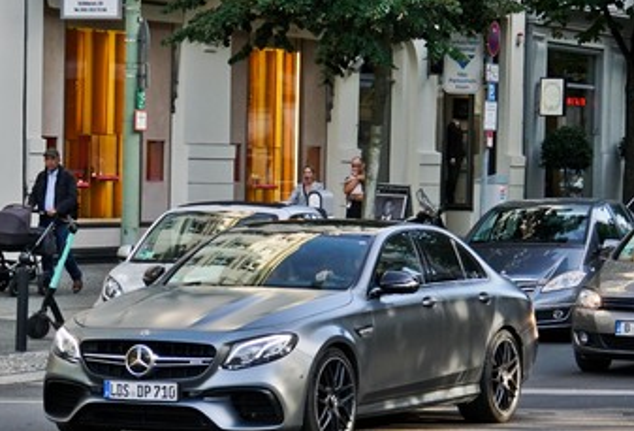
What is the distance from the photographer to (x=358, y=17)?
92.3 feet

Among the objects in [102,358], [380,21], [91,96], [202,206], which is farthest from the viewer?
[91,96]

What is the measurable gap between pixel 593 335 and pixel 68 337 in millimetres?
8237

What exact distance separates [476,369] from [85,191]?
58.6ft

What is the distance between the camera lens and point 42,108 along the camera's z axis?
32293 millimetres

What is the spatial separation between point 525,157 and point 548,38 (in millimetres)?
2807

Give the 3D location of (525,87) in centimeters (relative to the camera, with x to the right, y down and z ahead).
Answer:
(443, -271, 4896)

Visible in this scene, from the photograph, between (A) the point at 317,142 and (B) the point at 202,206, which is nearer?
(B) the point at 202,206

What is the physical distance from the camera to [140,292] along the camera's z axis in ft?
48.8

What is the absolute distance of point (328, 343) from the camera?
45.9ft

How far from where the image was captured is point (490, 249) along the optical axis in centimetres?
2629

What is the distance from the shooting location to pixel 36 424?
15.9 metres

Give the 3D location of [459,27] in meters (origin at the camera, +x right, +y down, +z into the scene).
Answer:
(1.88, -2.47, 30.28)

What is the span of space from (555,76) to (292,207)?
27941 millimetres

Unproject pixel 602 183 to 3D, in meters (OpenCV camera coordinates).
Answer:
(6.60, -0.74, 53.31)

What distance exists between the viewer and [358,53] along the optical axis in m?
29.2

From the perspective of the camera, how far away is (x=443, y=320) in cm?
1567

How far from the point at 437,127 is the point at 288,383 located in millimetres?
32150

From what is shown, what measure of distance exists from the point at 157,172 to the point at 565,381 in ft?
50.0

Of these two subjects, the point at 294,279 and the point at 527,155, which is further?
the point at 527,155

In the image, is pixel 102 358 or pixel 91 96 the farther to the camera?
pixel 91 96

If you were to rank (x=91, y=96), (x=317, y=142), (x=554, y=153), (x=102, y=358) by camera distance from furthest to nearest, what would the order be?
(x=554, y=153) > (x=317, y=142) > (x=91, y=96) > (x=102, y=358)

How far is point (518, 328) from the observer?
16.8m
